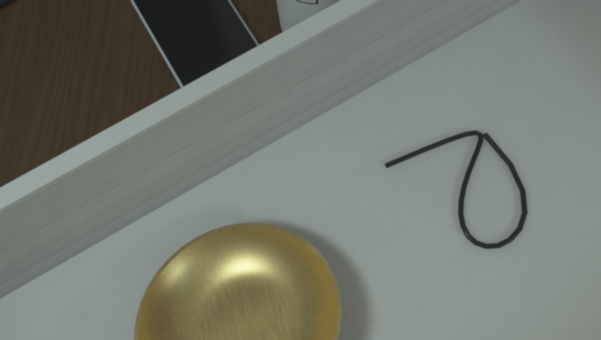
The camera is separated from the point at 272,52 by 0.37 m.
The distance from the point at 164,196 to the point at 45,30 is 0.20 m.
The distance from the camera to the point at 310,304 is 0.41 m.
